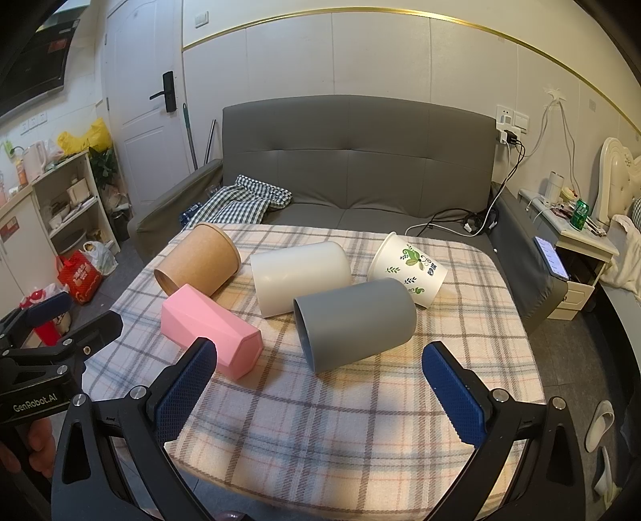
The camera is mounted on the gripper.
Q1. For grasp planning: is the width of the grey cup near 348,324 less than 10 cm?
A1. Yep

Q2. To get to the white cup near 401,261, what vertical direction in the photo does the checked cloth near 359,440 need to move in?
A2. Up

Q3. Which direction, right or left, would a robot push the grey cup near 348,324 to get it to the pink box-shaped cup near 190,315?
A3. Left

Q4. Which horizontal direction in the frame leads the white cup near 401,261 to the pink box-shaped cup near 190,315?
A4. Left

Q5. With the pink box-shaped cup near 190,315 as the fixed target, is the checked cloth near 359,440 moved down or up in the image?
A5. Up

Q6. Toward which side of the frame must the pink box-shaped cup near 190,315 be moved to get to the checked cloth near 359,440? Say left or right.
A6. Right

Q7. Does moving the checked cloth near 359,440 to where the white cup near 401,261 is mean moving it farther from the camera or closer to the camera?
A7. Farther

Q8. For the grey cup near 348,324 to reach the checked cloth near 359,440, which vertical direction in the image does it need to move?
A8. Down

